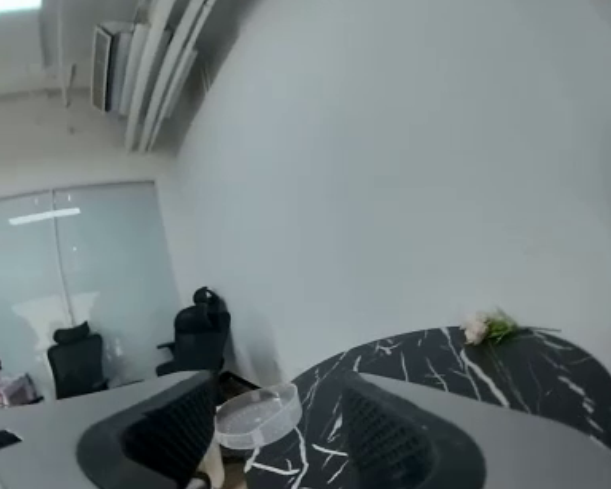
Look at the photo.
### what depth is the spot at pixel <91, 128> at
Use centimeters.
The camera is 206 centimeters from the spot at pixel <91, 128>.

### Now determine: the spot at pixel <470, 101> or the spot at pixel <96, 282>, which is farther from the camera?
The more distant is the spot at pixel <96, 282>.

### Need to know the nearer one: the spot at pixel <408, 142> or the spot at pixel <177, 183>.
the spot at pixel <408, 142>

